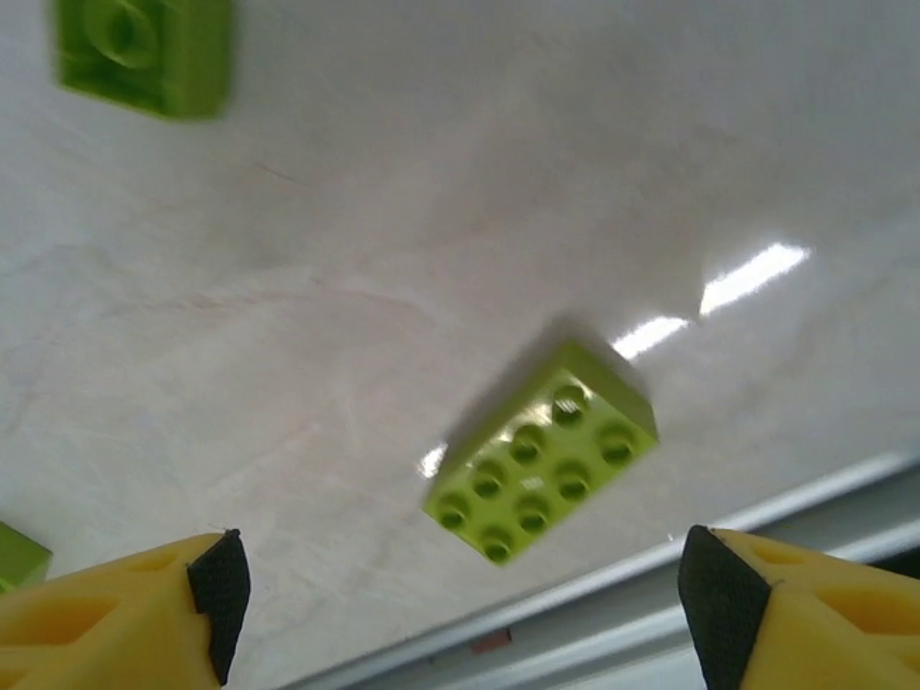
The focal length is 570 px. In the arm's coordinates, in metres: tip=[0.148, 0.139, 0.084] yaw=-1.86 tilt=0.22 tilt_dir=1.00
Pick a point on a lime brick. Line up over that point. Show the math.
Lime brick: at (542, 449)
Going straight down, the gripper lands at: (517, 368)
Gap right in the picture ≈ 0.009 m
Gap up in the picture ≈ -0.013 m
Picture right, in the arm's axes = (cos(yaw), sin(yaw)) = (cos(-1.86), sin(-1.86)) = (-0.285, -0.958)
Picture up, in the arm's axes = (-sin(yaw), cos(yaw)) = (0.958, -0.285)
Move = gap right * picture right + gap up * picture up = 0.009 * (-0.285, -0.958) + (-0.013) * (0.958, -0.285) = (-0.015, -0.005) m
New position = tip + move = (0.148, 0.139) + (-0.015, -0.005) = (0.133, 0.134) m
Distance to move = sqrt((-0.015)^2 + (-0.005)^2) = 0.016 m
Lined up before the move (within 0.02 m)? 0.016 < 0.02, so yes
